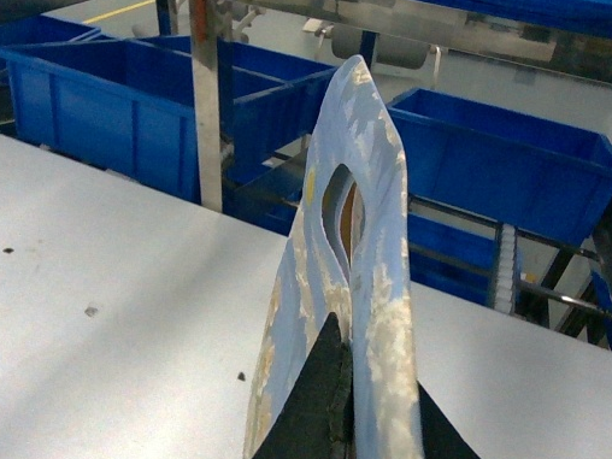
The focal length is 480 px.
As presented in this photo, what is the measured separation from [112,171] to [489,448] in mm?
761

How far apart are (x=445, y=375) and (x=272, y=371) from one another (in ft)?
1.434

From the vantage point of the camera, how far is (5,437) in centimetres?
45.8

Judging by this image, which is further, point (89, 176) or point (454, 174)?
point (454, 174)

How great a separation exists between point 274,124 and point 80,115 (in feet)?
1.218

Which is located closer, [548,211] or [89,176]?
[89,176]

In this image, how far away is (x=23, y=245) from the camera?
64.8cm

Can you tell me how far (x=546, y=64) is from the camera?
1.397 feet

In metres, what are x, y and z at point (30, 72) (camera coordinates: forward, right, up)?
(0.867, -0.503, 0.286)

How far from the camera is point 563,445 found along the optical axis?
49.1 centimetres

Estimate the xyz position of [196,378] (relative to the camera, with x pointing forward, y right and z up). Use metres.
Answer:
(0.516, -0.116, -0.159)

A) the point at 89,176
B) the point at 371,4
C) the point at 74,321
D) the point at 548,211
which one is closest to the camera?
the point at 371,4

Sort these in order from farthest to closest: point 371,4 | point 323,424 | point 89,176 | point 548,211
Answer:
point 548,211 > point 89,176 > point 371,4 > point 323,424

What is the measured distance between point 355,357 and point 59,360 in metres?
0.534

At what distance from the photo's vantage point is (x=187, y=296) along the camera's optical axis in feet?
1.977

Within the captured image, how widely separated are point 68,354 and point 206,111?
340 mm

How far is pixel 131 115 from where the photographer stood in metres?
0.805

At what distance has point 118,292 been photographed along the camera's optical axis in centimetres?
60.0

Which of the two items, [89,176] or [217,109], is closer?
[217,109]

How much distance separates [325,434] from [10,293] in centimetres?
63.5

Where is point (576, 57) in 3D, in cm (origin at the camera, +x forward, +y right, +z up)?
(41.3, 23.4, 15.0)

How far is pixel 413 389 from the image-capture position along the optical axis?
0.070 m

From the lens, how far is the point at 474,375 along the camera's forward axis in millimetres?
544
